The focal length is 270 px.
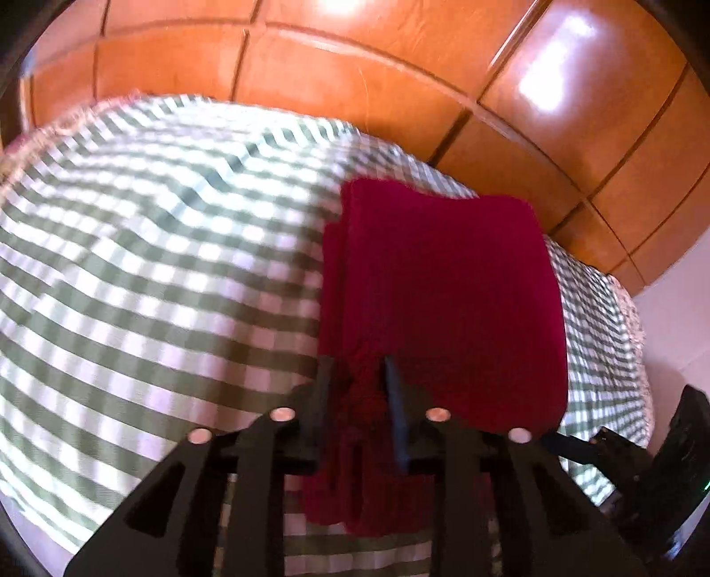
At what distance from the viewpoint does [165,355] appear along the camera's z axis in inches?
5.33

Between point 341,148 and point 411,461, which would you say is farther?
point 341,148

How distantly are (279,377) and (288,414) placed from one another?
8.5 centimetres

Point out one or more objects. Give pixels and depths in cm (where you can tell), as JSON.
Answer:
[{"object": "red garment", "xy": [444, 289]}, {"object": "green checked bed", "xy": [155, 266], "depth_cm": 16.3}]

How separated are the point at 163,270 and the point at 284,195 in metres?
0.13

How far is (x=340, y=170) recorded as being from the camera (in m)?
0.29

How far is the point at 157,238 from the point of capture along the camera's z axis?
17.5 cm

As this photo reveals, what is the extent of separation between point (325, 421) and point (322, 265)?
15.5 centimetres

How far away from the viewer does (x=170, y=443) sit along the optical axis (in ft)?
0.36

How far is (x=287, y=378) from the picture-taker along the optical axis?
160 millimetres

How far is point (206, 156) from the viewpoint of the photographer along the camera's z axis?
0.714 feet

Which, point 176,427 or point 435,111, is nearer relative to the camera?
point 176,427

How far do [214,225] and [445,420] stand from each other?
0.707 ft

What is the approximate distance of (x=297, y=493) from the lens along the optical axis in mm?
121

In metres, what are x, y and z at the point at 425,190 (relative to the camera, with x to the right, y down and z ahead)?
(0.101, -0.148, 0.353)

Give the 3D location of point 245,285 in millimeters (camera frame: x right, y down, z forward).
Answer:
(-77, -8, 186)

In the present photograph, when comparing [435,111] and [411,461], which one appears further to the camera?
[435,111]

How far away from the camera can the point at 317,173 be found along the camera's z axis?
10.88 inches
